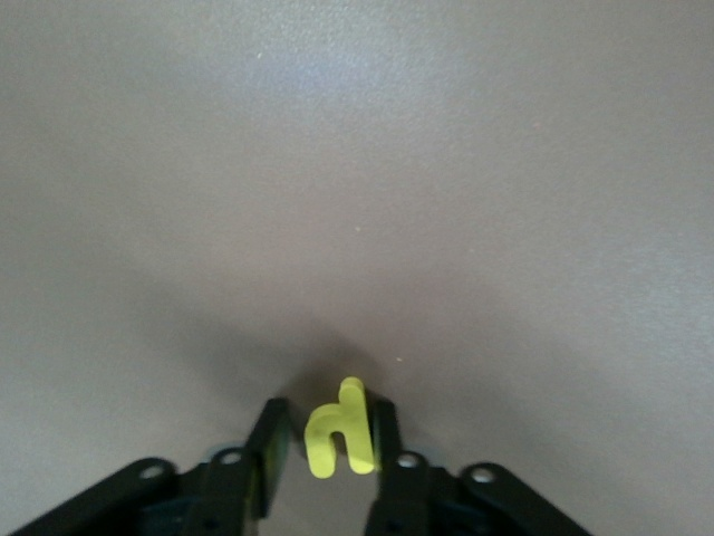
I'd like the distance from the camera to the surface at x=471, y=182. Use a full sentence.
Along the camera's viewing axis, the surface at x=471, y=182 is 143 mm out.
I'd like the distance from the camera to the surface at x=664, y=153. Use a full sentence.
Along the camera's viewing axis, the surface at x=664, y=153 is 139 mm out.
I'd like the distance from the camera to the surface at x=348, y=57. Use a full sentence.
Along the camera's viewing axis, the surface at x=348, y=57 is 139 mm out.
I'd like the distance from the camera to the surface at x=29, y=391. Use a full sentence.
Along the camera's viewing axis, the surface at x=29, y=391 is 162 mm out.
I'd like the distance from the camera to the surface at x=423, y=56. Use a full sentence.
Along the camera's viewing axis, the surface at x=423, y=56 is 138 mm out.
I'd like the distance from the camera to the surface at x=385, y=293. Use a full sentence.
Along the camera's viewing axis, the surface at x=385, y=293 is 150 mm out.
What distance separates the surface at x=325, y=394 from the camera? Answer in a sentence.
The camera's distance to the surface at x=325, y=394 comes out to 157 mm.
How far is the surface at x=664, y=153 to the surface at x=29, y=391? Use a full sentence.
The segment joining the surface at x=664, y=153 and the surface at x=29, y=391 has a length of 240 mm.
